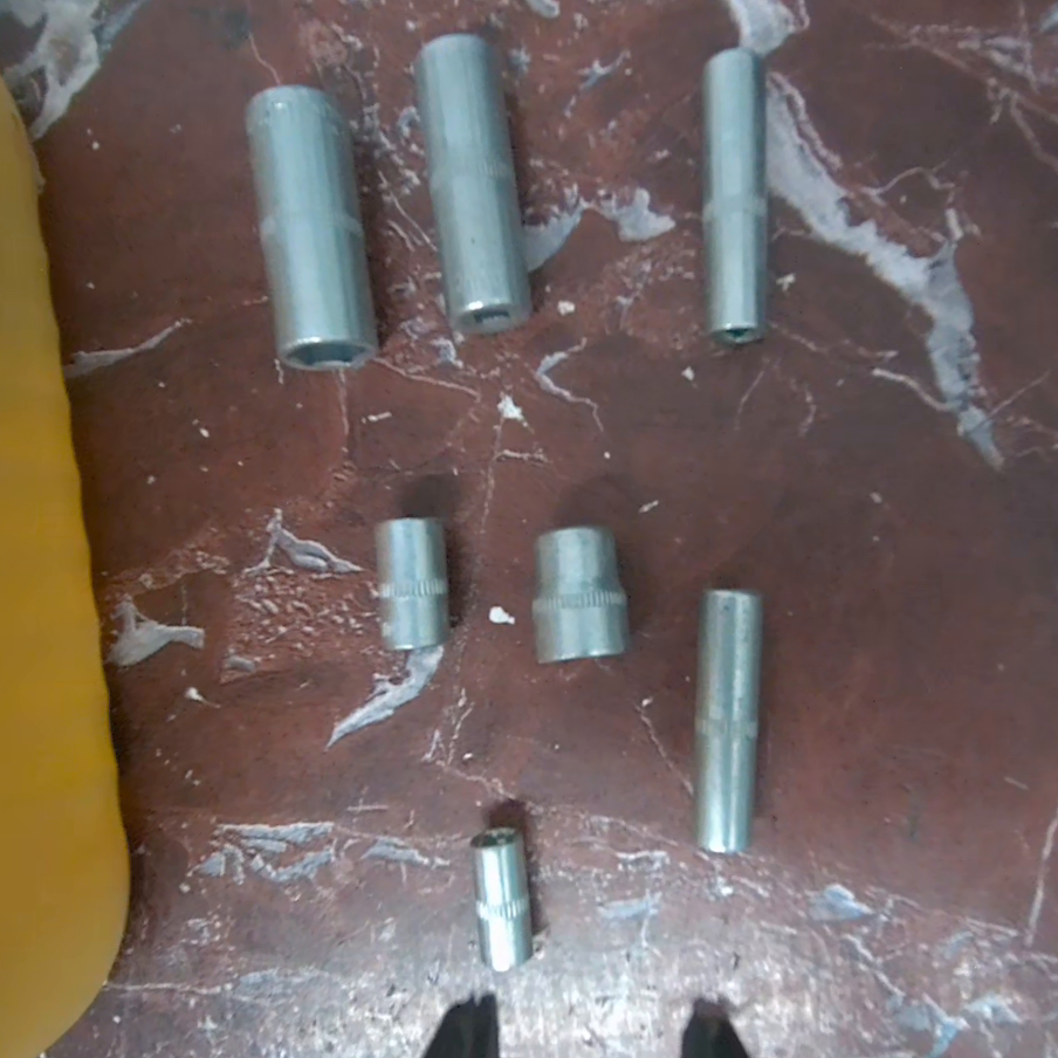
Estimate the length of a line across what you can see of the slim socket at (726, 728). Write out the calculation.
True size ≈ 4.7 cm
Edge pixels: (721, 852), (732, 592)
Size in pixels = √((732 - 721)² + (852 - 592)²) = 260 px
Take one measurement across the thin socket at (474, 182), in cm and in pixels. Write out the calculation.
True size ≈ 1.6 cm
Edge pixels: (429, 189), (514, 177)
Size in pixels = √((514 - 429)² + (189 - 177)²) = 86 px
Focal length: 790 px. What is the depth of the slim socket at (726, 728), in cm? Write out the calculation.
Distance from the camera = focal length · true size / size in pixels = 790 · 4.7 / 260 = 14.3 cm
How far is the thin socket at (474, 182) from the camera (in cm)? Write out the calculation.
Distance from the camera = focal length · true size / size in pixels = 790 · 1.6 / 86 = 14.7 cm
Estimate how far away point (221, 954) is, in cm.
18.4
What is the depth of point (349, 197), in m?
0.157
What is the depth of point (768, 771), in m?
0.158
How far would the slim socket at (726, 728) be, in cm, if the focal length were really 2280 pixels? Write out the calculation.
Distance from the camera = focal length · true size / size in pixels = 2280 · 4.7 / 260 = 41.2 cm
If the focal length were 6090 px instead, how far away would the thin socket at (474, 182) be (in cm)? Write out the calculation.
Distance from the camera = focal length · true size / size in pixels = 6090 · 1.6 / 86 = 113.3 cm
